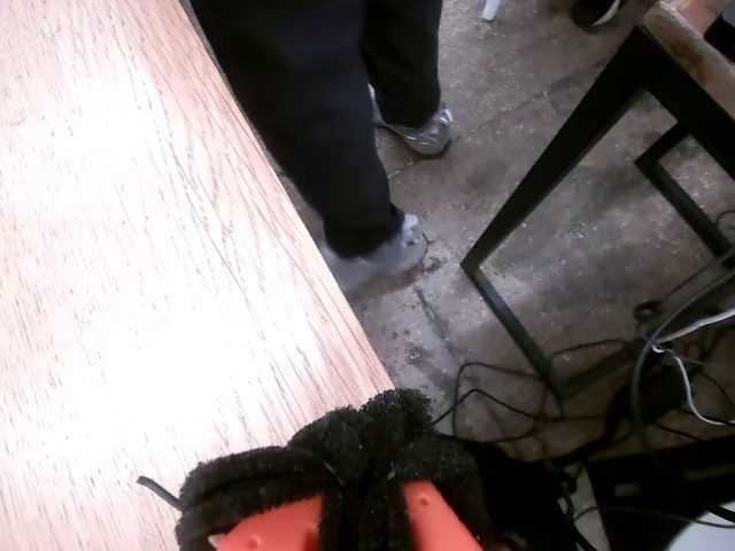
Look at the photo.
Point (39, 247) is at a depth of 131 millimetres.
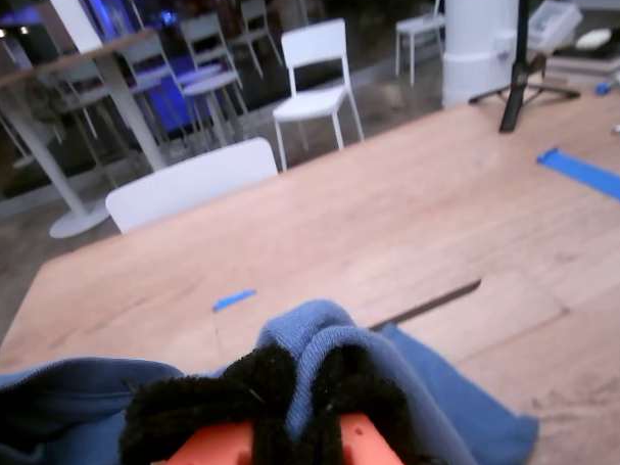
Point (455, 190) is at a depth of 663 millimetres.
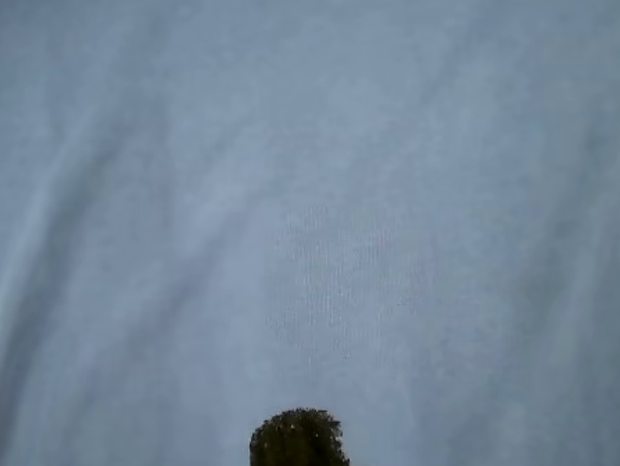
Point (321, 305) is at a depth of 194 millimetres.
